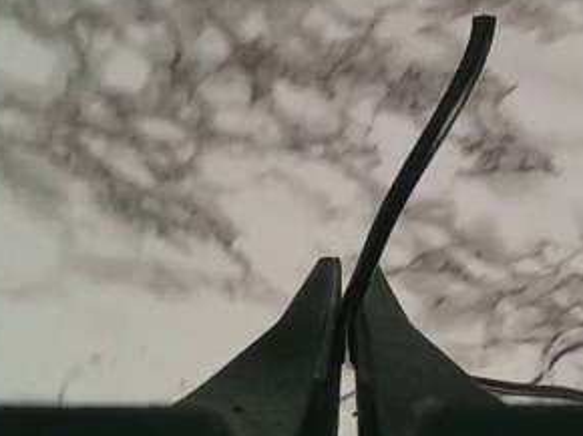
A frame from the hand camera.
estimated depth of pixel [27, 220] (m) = 0.34
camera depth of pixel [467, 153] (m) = 0.43
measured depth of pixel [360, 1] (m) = 0.41
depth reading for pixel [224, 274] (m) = 0.37
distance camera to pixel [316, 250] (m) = 0.39
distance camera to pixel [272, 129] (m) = 0.39
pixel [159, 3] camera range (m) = 0.37
